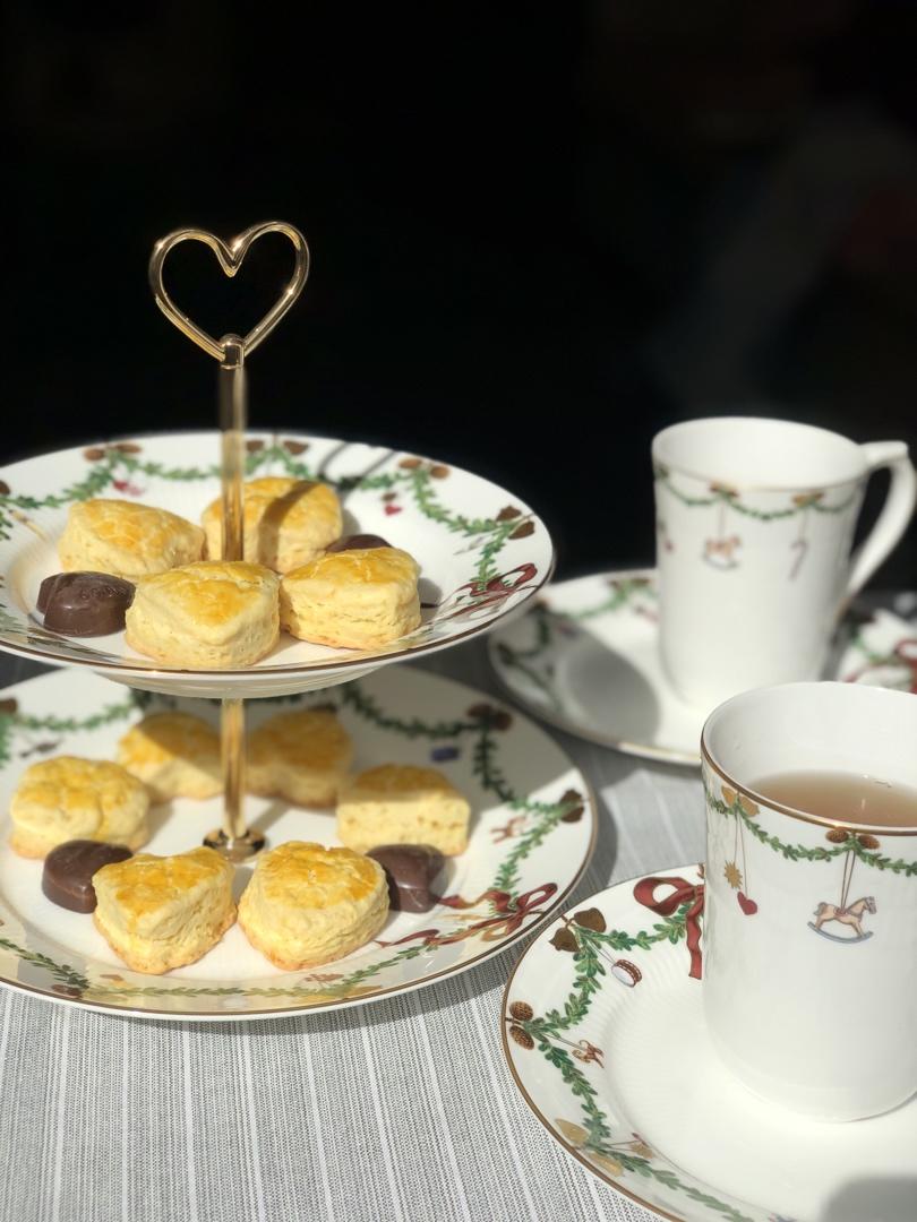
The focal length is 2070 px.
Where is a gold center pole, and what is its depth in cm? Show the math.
Location: (231, 466)
Opposite edges: (236, 235), (236, 857)
Size in the image = 857 - 235 = 622 px
True size ≈ 22.8 cm
Depth = focal length × true size / size in the image = 2070 × 22.8 / 622 = 75.9 cm
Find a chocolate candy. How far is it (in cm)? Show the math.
Location: (85, 602)
Opposite edges: (39, 602), (133, 601)
Size in the image = √((133 - 39)² + (602 - 601)²) = 94 px
True size ≈ 3.3 cm
Depth = focal length × true size / size in the image = 2070 × 3.3 / 94 = 72.7 cm
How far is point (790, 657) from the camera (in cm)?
94.7
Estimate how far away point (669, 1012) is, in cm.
72.8
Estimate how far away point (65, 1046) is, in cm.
71.8
